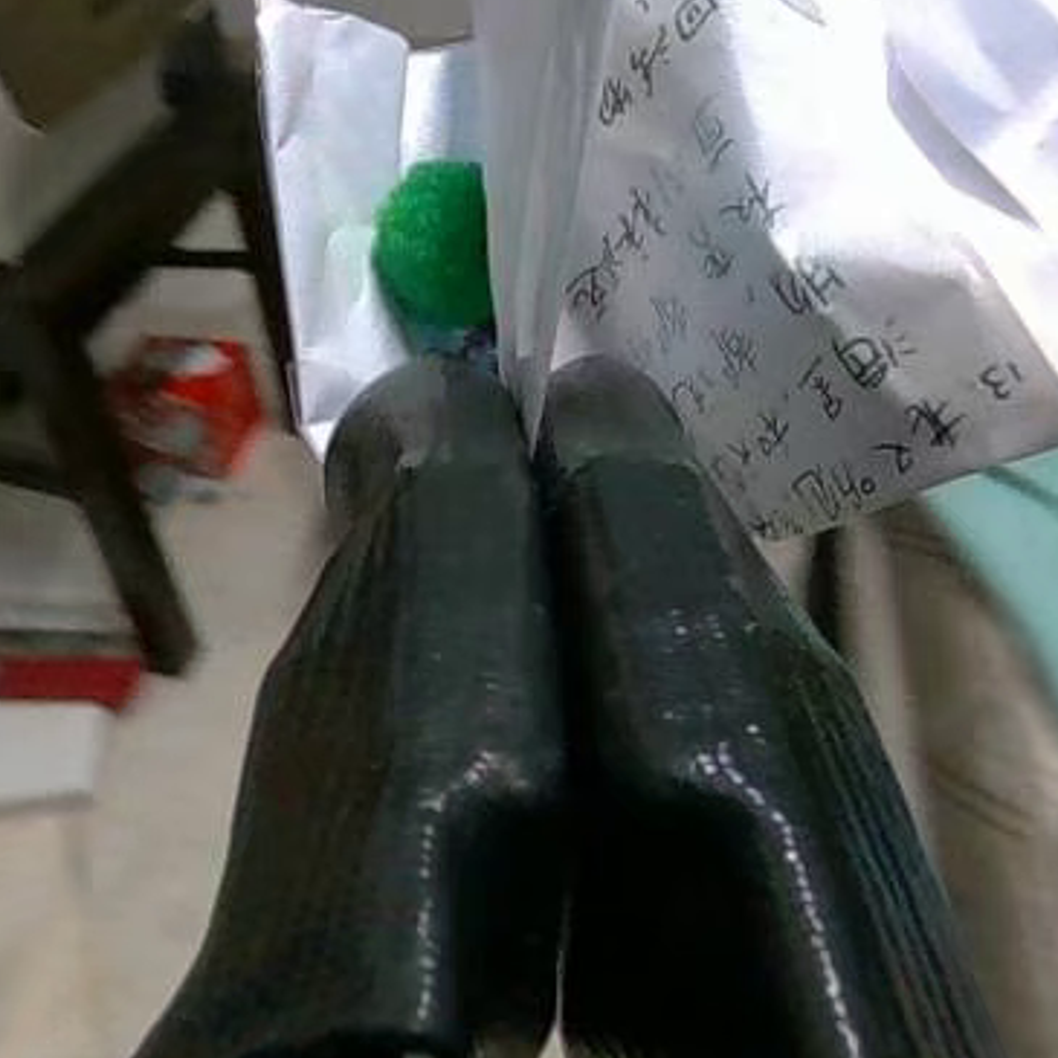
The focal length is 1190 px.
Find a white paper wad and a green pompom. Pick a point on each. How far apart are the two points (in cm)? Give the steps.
White paper wad: pixel (786, 131), depth: about 10.2 cm
Green pompom: pixel (433, 218), depth: about 11.9 cm
Gap in the image plane: about 3.1 cm
Depth gap = 11.9 - 10.2 = 1.7 cm
Distance = sqrt(gap in the image plane^2 + depth gap^2) = sqrt(3.1^2 + 1.7^2) = 3.5 cm
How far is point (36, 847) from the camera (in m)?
1.007
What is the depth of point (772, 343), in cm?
10.4
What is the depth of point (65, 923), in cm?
94.8
